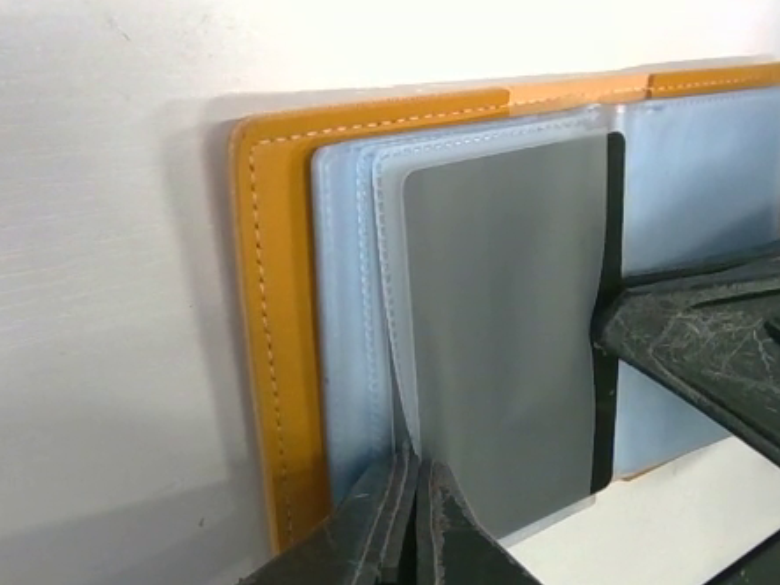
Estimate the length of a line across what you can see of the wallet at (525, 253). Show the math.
Physical size ≈ 9.6 cm
Edge pixels: (507, 88), (553, 509)
Apparent size = √((553 − 507)² + (509 − 88)²) = 424 px
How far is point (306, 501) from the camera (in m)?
0.141
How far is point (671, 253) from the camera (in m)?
0.184
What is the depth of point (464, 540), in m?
0.097
